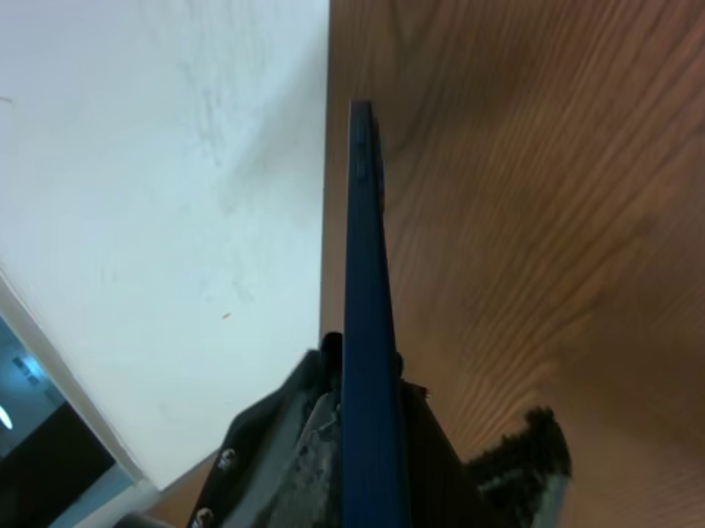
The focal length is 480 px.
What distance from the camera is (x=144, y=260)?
19.35 inches

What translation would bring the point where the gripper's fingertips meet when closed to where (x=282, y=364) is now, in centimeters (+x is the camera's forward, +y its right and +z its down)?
(72.6, -12.1, 13.8)

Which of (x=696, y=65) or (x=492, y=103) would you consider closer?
(x=696, y=65)

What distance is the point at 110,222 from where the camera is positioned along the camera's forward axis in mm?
441

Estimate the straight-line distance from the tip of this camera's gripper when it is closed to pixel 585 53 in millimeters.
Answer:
311

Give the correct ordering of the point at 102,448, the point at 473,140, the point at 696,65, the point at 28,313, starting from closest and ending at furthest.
the point at 696,65 < the point at 473,140 < the point at 28,313 < the point at 102,448

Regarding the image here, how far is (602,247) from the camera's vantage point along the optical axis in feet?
1.182

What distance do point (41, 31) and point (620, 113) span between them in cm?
39.1

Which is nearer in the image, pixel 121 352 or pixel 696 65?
pixel 696 65

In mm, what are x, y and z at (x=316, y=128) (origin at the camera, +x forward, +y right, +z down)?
(550, -41, -157)

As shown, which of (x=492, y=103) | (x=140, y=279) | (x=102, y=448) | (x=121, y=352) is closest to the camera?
(x=492, y=103)

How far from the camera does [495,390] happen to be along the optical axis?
0.548 metres

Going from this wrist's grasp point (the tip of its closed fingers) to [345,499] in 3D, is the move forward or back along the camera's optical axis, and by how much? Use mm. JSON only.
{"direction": "back", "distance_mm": 30}

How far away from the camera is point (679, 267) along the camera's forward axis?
1.064 feet

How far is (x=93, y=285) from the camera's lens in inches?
18.35

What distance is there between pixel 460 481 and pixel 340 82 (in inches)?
19.43

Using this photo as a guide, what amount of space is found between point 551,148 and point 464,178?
0.092 metres

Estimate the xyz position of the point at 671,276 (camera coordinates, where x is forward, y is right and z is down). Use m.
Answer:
(0.331, 0.226, 0.009)

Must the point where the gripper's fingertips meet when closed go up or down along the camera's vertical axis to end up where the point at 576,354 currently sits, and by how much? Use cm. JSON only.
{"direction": "down", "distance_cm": 4.8}

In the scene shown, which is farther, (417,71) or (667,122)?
(417,71)

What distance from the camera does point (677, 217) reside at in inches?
12.19

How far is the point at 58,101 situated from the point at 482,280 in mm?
397

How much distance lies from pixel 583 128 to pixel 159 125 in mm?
344

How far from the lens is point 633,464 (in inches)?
17.28

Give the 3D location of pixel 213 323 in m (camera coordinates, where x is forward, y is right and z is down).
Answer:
(0.631, -0.183, 0.078)

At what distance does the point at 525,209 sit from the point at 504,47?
12.9 centimetres

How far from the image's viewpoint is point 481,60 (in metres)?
0.366
